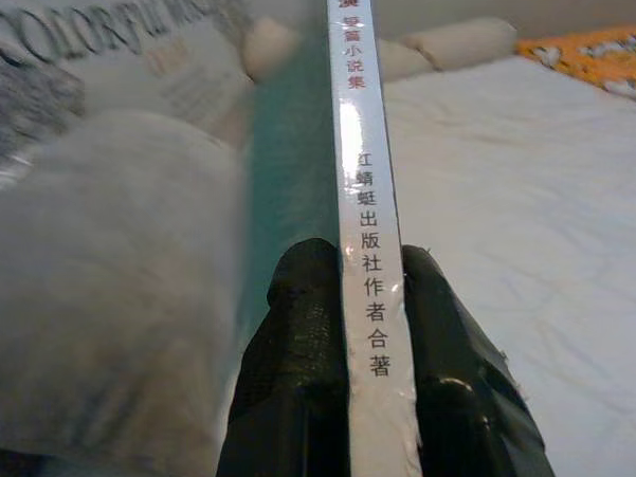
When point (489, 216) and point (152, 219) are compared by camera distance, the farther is point (489, 216).
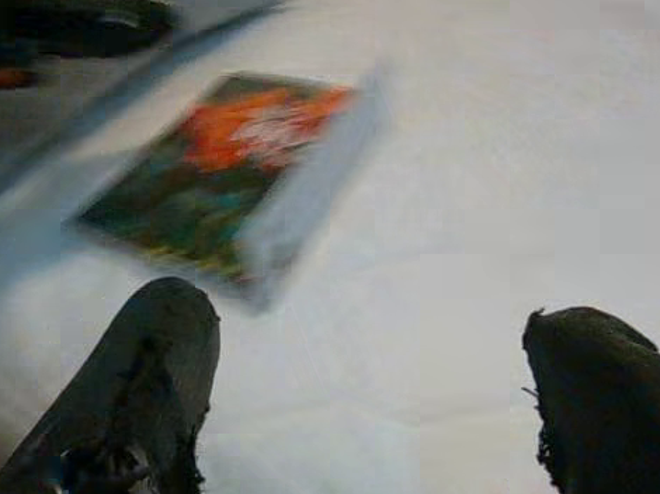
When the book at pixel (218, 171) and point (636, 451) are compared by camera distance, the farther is the book at pixel (218, 171).
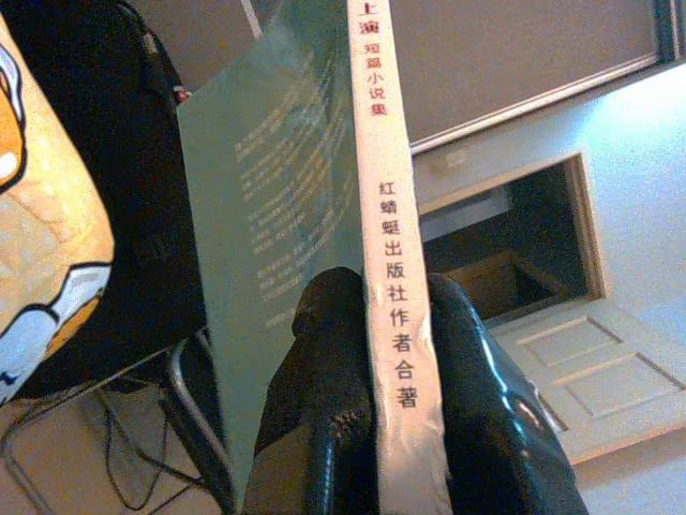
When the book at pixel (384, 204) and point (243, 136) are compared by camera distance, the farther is point (243, 136).
